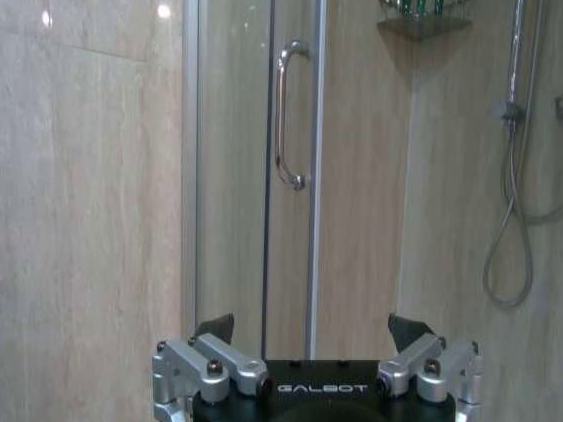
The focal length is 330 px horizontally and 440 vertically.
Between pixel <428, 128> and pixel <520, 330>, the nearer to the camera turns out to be pixel <520, 330>.
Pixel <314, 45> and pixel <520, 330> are 900 millimeters apart.
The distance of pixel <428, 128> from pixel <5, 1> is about 1194 millimeters.
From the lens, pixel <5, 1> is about 621 millimeters away.
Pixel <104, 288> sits 745 millimeters from the camera.
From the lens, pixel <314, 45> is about 452 millimeters away.
